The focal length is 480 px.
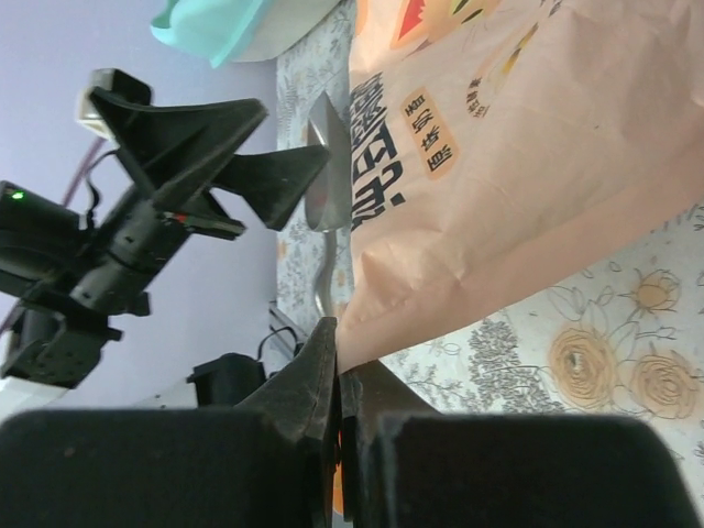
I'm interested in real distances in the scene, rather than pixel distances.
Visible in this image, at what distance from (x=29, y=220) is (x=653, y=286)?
36.0cm

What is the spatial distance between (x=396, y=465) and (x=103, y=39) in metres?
0.832

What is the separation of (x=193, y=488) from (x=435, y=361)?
34.2 cm

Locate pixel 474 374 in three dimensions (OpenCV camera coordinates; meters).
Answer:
(0.081, 0.073, 0.314)

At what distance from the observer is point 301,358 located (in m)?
0.106

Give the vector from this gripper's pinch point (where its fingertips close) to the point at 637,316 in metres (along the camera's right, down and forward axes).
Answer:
(0.128, 0.003, 0.059)

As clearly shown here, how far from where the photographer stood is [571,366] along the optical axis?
0.242 metres

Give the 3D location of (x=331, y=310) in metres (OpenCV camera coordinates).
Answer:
(-0.020, 0.045, 0.457)

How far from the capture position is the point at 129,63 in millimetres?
710

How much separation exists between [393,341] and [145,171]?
0.223 metres

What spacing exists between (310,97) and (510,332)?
0.434 meters

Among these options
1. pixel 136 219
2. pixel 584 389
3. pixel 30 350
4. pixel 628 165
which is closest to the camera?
pixel 628 165

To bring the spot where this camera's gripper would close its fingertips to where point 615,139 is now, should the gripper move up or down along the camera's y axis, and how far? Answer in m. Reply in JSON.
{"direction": "up", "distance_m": 0.050}

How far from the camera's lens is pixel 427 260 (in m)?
0.115

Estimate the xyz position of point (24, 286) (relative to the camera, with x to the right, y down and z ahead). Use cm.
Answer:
(-23.9, 1.7, 34.0)

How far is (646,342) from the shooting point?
205mm

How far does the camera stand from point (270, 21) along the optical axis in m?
0.519

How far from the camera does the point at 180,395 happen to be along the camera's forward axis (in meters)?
0.511

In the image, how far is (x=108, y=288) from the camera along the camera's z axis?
0.353 meters

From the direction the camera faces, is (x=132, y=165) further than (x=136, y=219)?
No

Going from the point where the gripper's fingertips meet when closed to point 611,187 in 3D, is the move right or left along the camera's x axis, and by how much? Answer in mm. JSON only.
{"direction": "right", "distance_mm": 66}

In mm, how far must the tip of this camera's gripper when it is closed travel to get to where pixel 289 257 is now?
581

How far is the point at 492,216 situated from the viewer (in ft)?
0.378

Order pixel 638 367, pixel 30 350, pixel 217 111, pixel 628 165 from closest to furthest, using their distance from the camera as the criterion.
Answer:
pixel 628 165, pixel 638 367, pixel 217 111, pixel 30 350

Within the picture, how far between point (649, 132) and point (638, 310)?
0.392 ft

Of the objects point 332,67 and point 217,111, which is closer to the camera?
point 217,111

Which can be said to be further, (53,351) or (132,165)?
(53,351)
